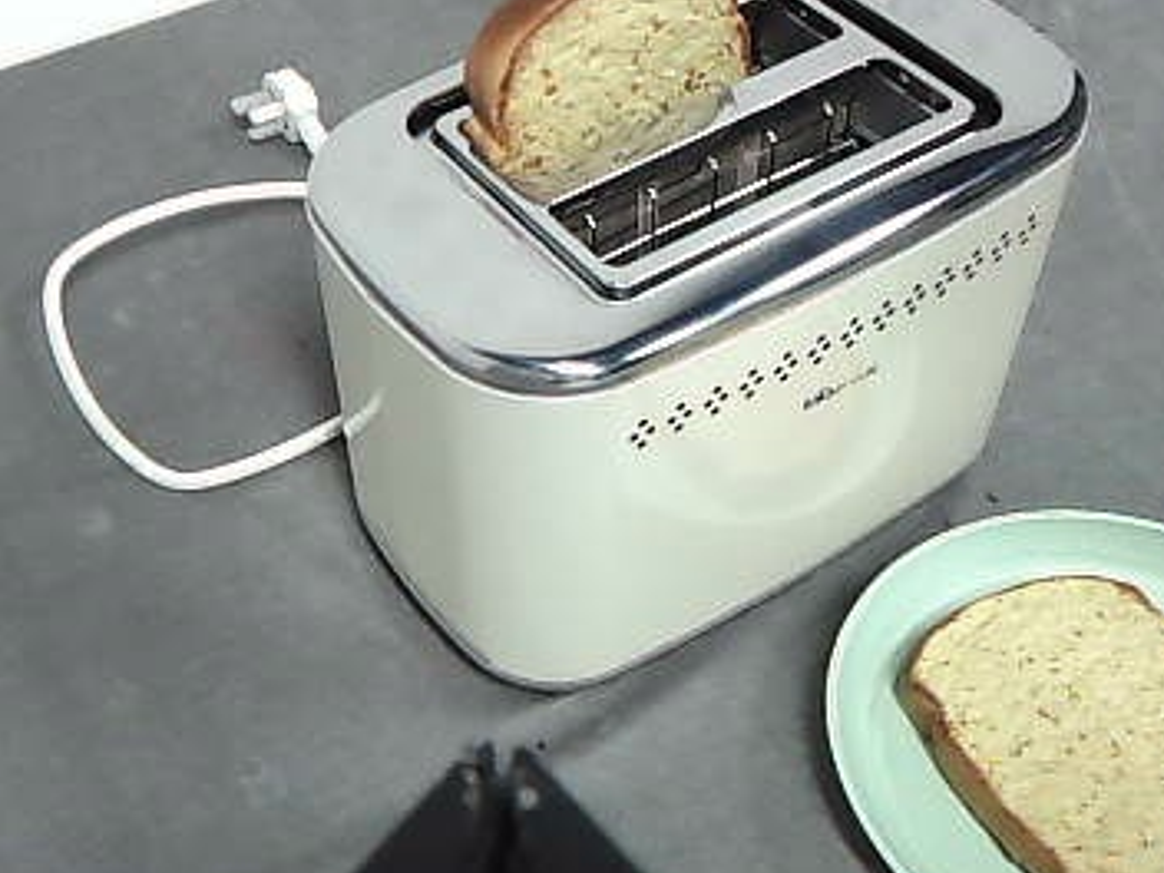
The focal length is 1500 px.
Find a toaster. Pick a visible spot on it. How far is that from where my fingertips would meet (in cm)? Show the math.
Where the fingertips would meet: at (496, 797), depth ≈ 13.3 cm
Toaster: at (646, 391), depth ≈ 43.3 cm
Forward = object depth - fingertip depth = 43.3 - 13.3 = 30.0 cm
Right of the fingertips ≈ 4.3 cm
Down from the fingertips ≈ -5.6 cm
Distance = √(forward² + right² + down²) = √(30.0² + 4.3² + (-5.6)²) = 30.8 cm
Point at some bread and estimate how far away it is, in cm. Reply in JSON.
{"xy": [1116, 748], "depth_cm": 50.8}
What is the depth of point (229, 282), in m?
0.716
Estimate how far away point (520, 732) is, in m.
0.549
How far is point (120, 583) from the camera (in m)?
0.602
